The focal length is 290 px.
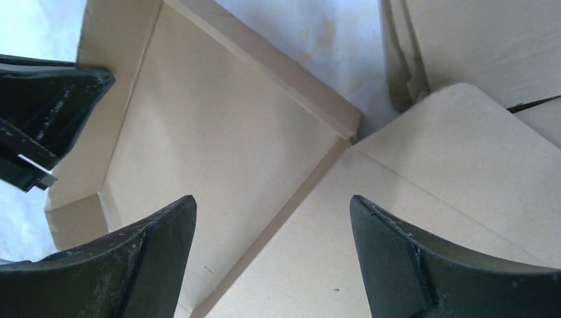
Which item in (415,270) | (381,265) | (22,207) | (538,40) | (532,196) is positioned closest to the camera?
(415,270)

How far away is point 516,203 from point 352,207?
104 mm

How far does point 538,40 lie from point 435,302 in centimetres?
14.1

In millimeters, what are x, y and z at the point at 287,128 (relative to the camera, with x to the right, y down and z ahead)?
(5, -26, 230)

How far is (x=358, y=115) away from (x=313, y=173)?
0.058 m

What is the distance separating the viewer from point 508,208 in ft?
0.552

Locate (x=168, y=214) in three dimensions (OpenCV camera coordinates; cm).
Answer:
(-4.4, 2.1, 11.1)

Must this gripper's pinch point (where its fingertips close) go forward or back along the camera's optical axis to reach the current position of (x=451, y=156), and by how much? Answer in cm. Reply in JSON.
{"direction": "forward", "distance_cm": 2.0}

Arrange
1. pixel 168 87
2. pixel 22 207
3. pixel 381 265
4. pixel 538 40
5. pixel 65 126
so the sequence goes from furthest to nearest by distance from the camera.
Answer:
pixel 22 207 > pixel 168 87 > pixel 65 126 > pixel 538 40 > pixel 381 265

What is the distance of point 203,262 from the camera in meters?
0.321

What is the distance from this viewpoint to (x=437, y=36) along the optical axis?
0.148 metres

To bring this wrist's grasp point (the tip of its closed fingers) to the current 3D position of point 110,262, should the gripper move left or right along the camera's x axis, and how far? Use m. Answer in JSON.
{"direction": "left", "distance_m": 0.039}

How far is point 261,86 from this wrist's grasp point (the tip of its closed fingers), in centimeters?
11.0

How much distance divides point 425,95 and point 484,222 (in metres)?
0.087

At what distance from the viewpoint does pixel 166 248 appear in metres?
0.107

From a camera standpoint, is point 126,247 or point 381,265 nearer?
point 126,247

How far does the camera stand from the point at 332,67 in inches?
7.97

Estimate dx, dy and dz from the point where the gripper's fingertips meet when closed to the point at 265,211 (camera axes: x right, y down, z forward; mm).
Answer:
(-10, 27, 118)

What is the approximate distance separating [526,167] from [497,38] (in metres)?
0.074

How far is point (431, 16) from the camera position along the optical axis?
5.73 inches

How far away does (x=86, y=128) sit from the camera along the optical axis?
0.846ft

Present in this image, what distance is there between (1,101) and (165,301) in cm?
15.4

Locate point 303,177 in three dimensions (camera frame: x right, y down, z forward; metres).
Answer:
(0.019, 0.014, 0.240)

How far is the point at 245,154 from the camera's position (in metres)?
0.252

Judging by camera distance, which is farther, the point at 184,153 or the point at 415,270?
the point at 184,153

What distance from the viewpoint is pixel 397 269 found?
91mm

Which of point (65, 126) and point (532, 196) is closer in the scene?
point (532, 196)
